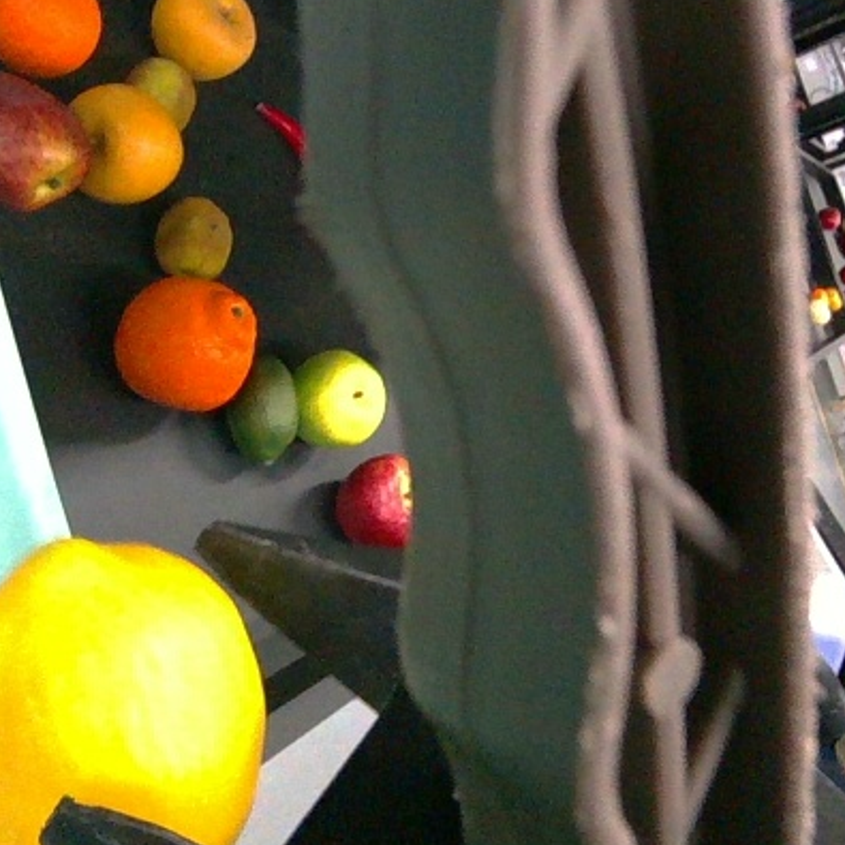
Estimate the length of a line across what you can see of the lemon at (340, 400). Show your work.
True span ≈ 7.5 cm
Opposite edges: (337, 349), (344, 445)
Span in pixels = √((344 − 337)² + (445 − 349)²) = 96 px
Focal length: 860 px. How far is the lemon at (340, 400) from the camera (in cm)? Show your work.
Distance = focal length × true span ÷ span in pixels = 860 × 7.5 ÷ 96 = 67.2 cm
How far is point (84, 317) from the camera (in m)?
0.55
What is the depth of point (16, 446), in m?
0.18
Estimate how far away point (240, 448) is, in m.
0.61
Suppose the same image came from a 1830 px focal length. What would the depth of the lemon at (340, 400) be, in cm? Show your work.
Distance = focal length × true span ÷ span in pixels = 1830 × 7.5 ÷ 96 = 143.0 cm
